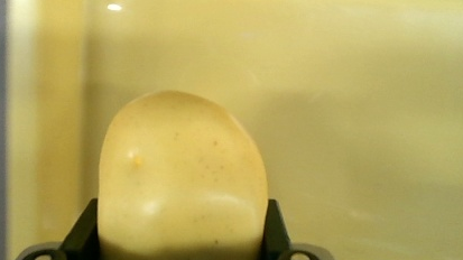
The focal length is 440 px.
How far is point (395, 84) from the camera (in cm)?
20.7
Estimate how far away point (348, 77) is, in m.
0.21
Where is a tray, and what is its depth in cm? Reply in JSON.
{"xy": [388, 57], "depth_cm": 20.5}
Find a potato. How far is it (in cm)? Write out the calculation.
Location: (181, 175)
Opposite edges: (98, 215), (264, 215)
Apparent size = 264 - 98 = 166 px
Real size ≈ 4.7 cm
Distance = focal length × real size / apparent size = 440 × 4.7 / 166 = 12.5 cm
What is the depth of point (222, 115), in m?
0.13
